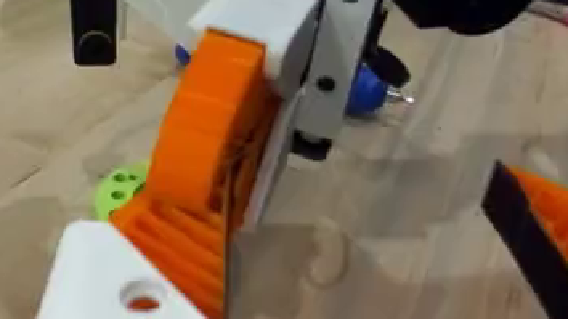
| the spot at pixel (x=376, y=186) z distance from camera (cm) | 46.7 |
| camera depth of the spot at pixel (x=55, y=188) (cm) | 40.3 |
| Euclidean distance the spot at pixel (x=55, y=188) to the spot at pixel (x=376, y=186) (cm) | 24.3 |
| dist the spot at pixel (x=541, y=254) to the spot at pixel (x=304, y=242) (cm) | 26.0 |
